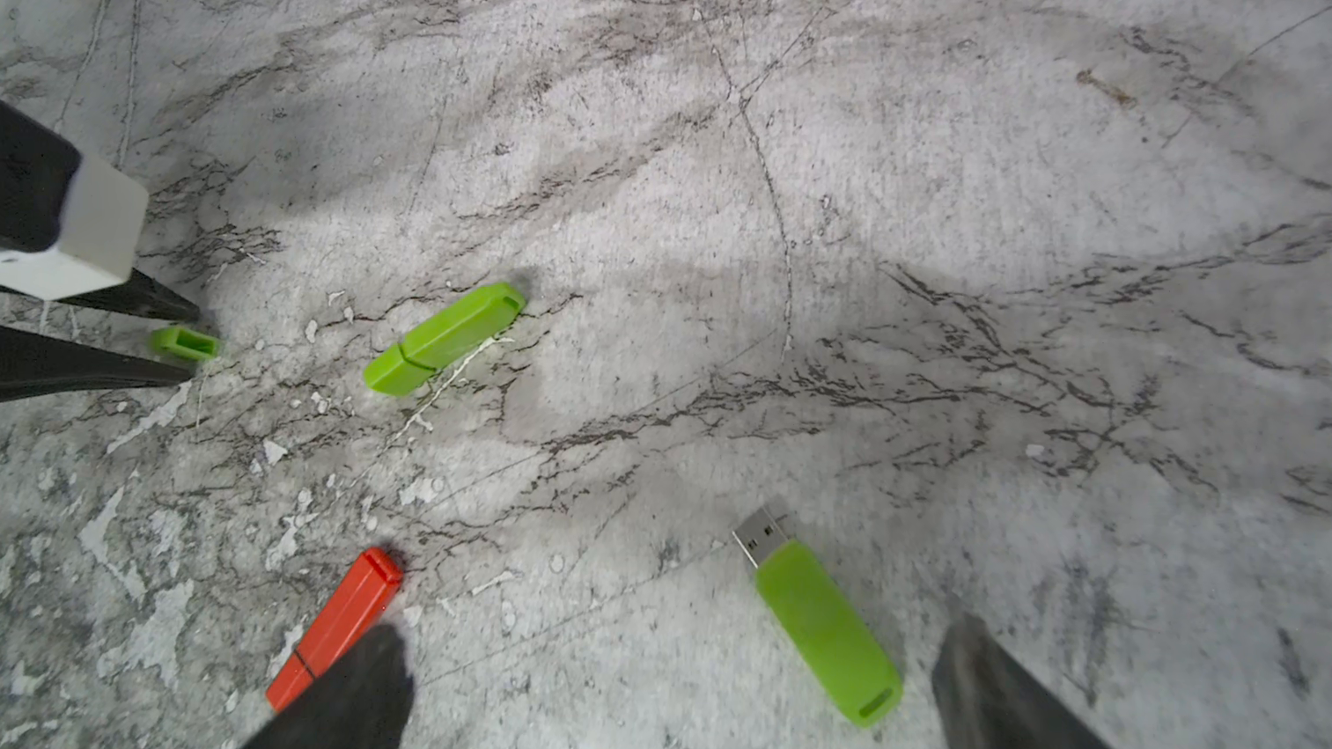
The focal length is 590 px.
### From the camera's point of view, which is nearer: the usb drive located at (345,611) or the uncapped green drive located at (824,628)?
The uncapped green drive

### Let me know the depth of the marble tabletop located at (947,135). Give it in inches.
8.1 inches

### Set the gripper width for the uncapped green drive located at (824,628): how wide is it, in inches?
0.7 inches

